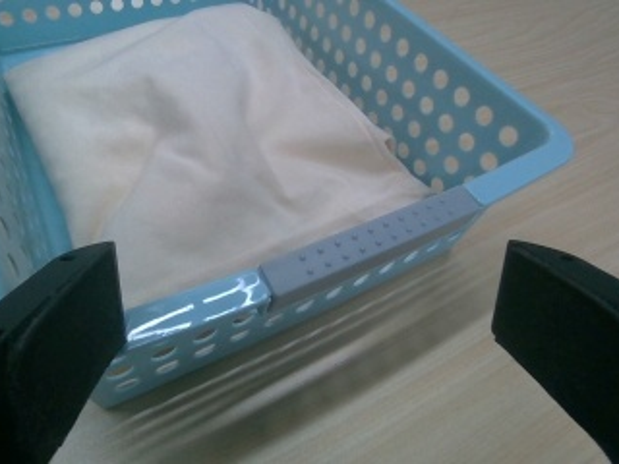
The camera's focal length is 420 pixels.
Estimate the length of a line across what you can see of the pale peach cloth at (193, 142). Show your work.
Actual size ≈ 16.6 cm
Edge pixels: (58, 195), (335, 87)
Apparent size = √((335 − 58)² + (195 − 87)²) = 297 px
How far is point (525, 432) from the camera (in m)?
0.179
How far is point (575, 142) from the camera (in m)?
0.307
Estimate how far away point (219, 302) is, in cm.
10.8
